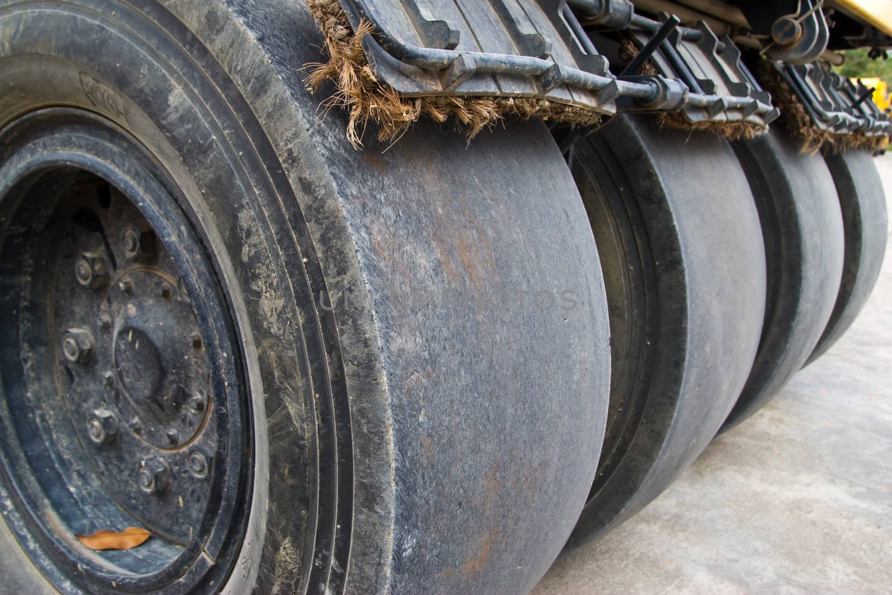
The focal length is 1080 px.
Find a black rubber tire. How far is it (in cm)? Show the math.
Location: (667, 300)
Edge pixels: (646, 504), (678, 133)
Apparent span = sqrt((678 - 646)**2 + (504 - 133)**2) = 372 px
Real span ~ 85.0 cm
Distance = focal length * real span / apparent span = 1080 * 85.0 / 372 = 246.8 cm
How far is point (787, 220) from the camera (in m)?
3.004
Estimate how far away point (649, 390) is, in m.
2.462
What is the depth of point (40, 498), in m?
2.307
